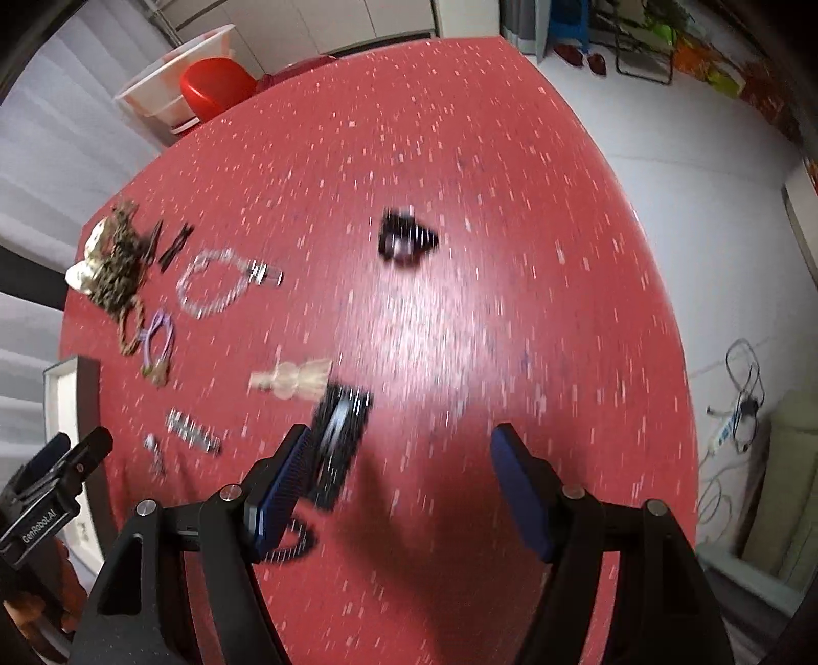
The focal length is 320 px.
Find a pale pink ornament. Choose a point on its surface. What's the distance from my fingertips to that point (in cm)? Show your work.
Where the fingertips would meet: at (402, 436), depth ≈ 12.9 cm
Pale pink ornament: at (294, 381), depth ≈ 18.0 cm
Forward = object depth - fingertip depth = 18.0 - 12.9 = 5.1 cm
Right of the fingertips ≈ -6.4 cm
Down from the fingertips ≈ -1.7 cm
Distance = √(forward² + right² + down²) = √(5.1² + (-6.4)² + (-1.7)²) = 8.4 cm
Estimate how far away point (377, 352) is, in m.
0.175
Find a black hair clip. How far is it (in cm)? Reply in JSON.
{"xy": [407, 241], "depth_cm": 16.7}
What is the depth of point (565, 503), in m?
0.068
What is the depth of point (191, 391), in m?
0.199
